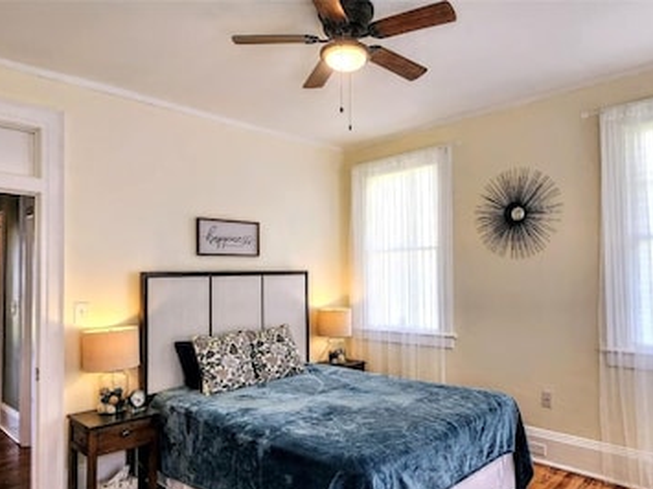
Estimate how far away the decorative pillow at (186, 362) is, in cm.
343.0
